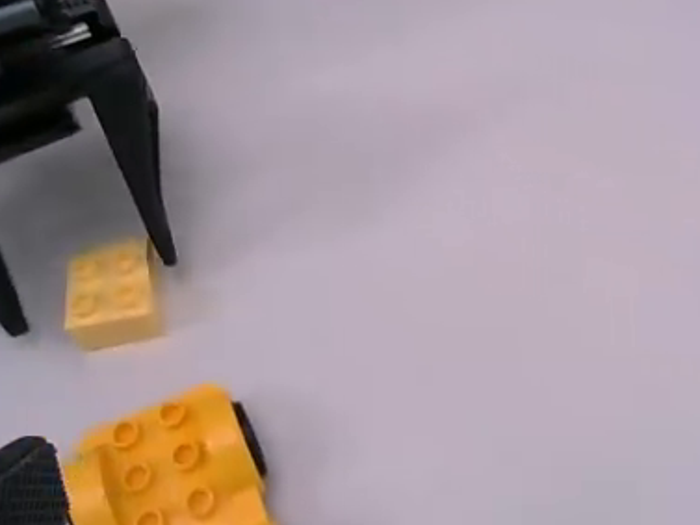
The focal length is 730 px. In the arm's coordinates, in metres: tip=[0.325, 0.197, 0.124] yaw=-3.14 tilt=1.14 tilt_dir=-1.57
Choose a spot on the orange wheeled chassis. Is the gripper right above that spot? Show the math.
Orange wheeled chassis: at (195, 524)
Spot straight below the gripper: below the picture
Error right in the picture ≈ -0.066 m
Error up in the picture ≈ 0.033 m
Picture right, in the arm's axes = (cos(yaw), sin(yaw)) = (cos(-3.14), sin(-3.14)) = (-1.000, -0.002)
Picture up, in the arm's axes = (-sin(yaw), cos(yaw)) = (0.002, -1.000)
Move = error right · picture right + error up · picture up = -0.066 · (-1.000, -0.002) + 0.033 · (0.002, -1.000) = (0.066, -0.033) m
Goal = tip + move = (0.325, 0.197) + (0.066, -0.033) = (0.391, 0.164) m
Length of the move = √(0.066² + (-0.033)²) = 0.074 m
Lined up (within 0.02 m)? 0.074 ≥ 0.02, so no
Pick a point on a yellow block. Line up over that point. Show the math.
Yellow block: at (112, 295)
Spot straight below the gripper: below the picture
Error right in the picture ≈ -0.112 m
Error up in the picture ≈ 0.115 m
Picture right, in the arm's axes = (cos(yaw), sin(yaw)) = (cos(-3.14), sin(-3.14)) = (-1.000, -0.002)
Picture up, in the arm's axes = (-sin(yaw), cos(yaw)) = (0.002, -1.000)
Move = error right · picture right + error up · picture up = -0.112 · (-1.000, -0.002) + 0.115 · (0.002, -1.000) = (0.112, -0.115) m
Goal = tip + move = (0.325, 0.197) + (0.112, -0.115) = (0.437, 0.082) m
Length of the move = √(0.112² + (-0.115)²) = 0.161 m
Lined up before the move (within 0.02 m)? 0.161 ≥ 0.02, so no
